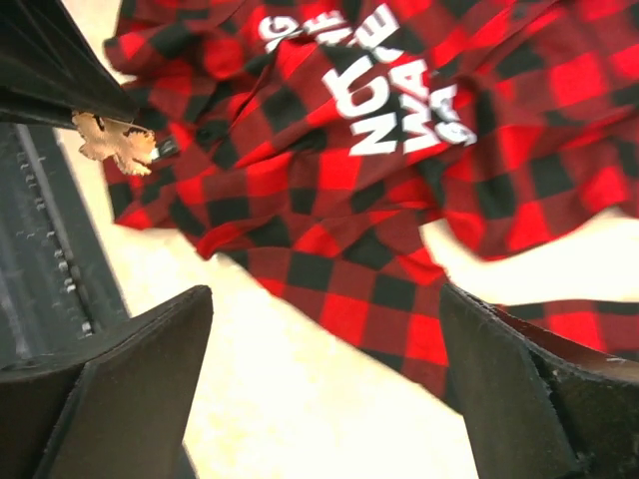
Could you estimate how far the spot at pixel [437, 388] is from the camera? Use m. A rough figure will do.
0.33
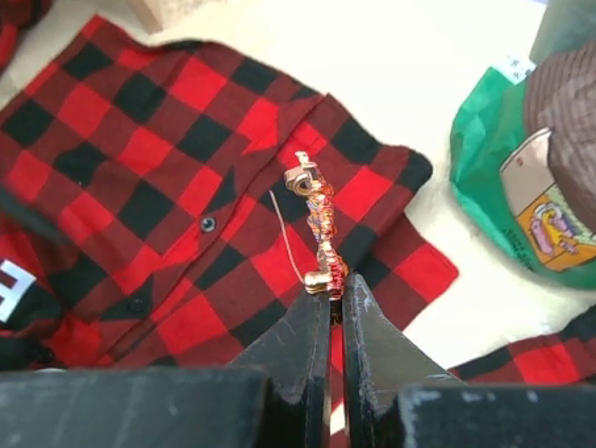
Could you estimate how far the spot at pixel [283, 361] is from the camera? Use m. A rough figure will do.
0.08
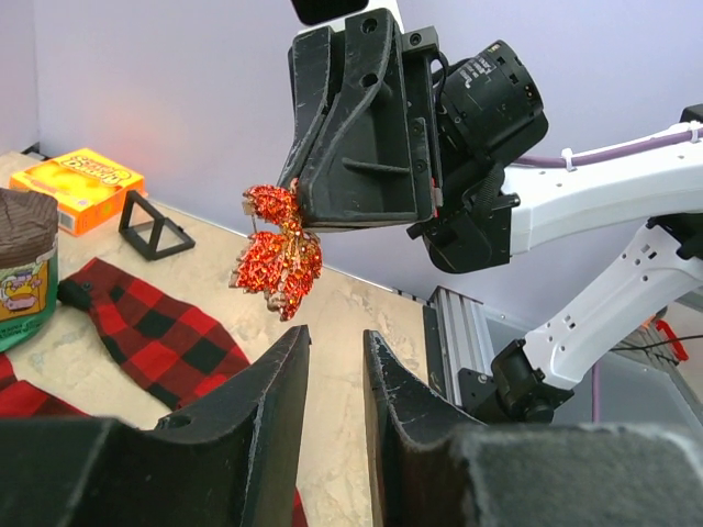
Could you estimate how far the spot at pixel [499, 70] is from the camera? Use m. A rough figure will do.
0.26
